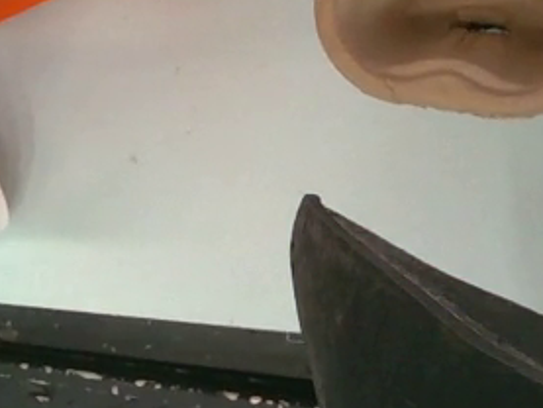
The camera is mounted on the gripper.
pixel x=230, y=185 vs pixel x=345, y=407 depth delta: 310 millimeters
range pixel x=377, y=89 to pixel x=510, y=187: 92 millimeters
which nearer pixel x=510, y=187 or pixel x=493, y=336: pixel x=493, y=336
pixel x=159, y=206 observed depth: 458 millimeters
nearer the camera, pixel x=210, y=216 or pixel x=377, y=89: pixel x=377, y=89
